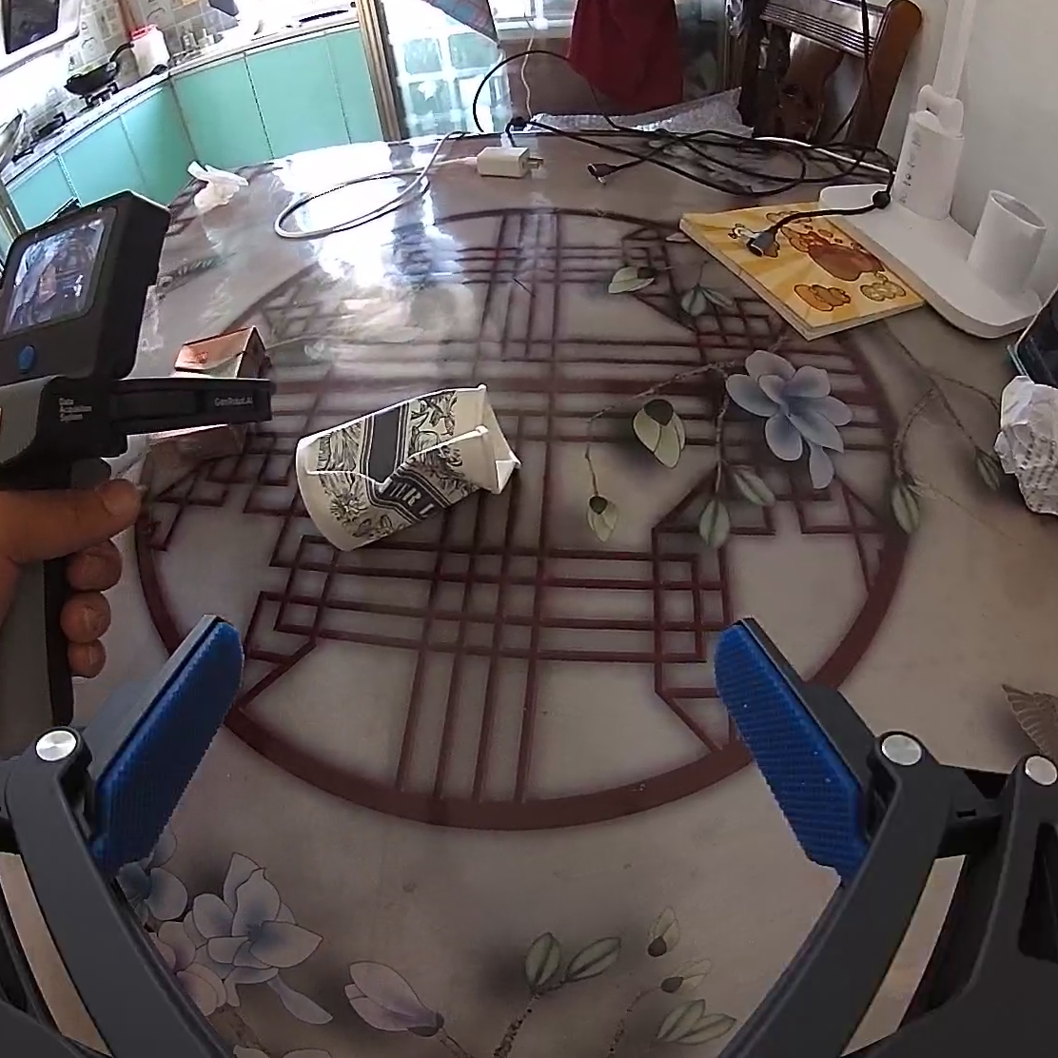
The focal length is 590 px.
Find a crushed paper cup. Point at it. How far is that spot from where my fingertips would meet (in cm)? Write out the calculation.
Where the fingertips would meet: pixel (483, 623), depth ≈ 12.9 cm
Crushed paper cup: pixel (406, 464), depth ≈ 21.5 cm
Ahead = object depth - fingertip depth = 21.5 - 12.9 = 8.6 cm
Right of the fingertips ≈ -2.7 cm
Down from the fingertips ≈ -3.6 cm
Distance = √(ahead² + right² + down²) = √(8.6² + (-2.7)² + (-3.6)²) = 9.7 cm
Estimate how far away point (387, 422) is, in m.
0.250
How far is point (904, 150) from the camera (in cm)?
34.7
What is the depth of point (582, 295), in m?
0.358
